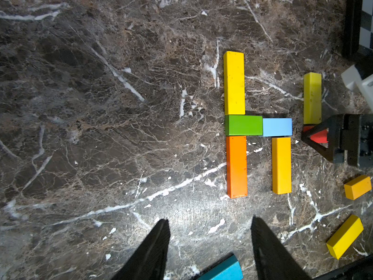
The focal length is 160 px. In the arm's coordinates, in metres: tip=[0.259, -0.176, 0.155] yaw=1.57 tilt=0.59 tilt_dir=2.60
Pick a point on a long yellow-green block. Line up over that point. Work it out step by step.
Long yellow-green block: pixel (312, 98)
Where the gripper would land: (176, 176)
Gap right in the image ≈ 0.245 m
Gap up in the image ≈ 0.121 m
Image right, in the arm's axes = (cos(yaw), sin(yaw)) = (cos(1.57), sin(1.57)) = (0.001, 1.000)
Image up, in the arm's axes = (-sin(yaw), cos(yaw)) = (-1.000, 0.001)
Move = gap right × image right + gap up × image up = 0.245 × (0.001, 1.000) + 0.121 × (-1.000, 0.001) = (-0.121, 0.245) m
Target = tip + move = (0.259, -0.176) + (-0.121, 0.245) = (0.138, 0.069) m
Length of the move = √((-0.121)² + 0.245²) = 0.273 m
Already lined up (within 0.02 m)? 0.273 ≥ 0.02, so no
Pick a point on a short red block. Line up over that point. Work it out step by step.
Short red block: pixel (318, 138)
Where the gripper would land: (176, 176)
Gap right in the image ≈ 0.238 m
Gap up in the image ≈ 0.052 m
Image right, in the arm's axes = (cos(yaw), sin(yaw)) = (cos(1.57), sin(1.57)) = (0.001, 1.000)
Image up, in the arm's axes = (-sin(yaw), cos(yaw)) = (-1.000, 0.001)
Move = gap right × image right + gap up × image up = 0.238 × (0.001, 1.000) + 0.052 × (-1.000, 0.001) = (-0.052, 0.238) m
Target = tip + move = (0.259, -0.176) + (-0.052, 0.238) = (0.207, 0.062) m
Length of the move = √((-0.052)² + 0.238²) = 0.244 m
Already lined up (within 0.02 m)? 0.244 ≥ 0.02, so no
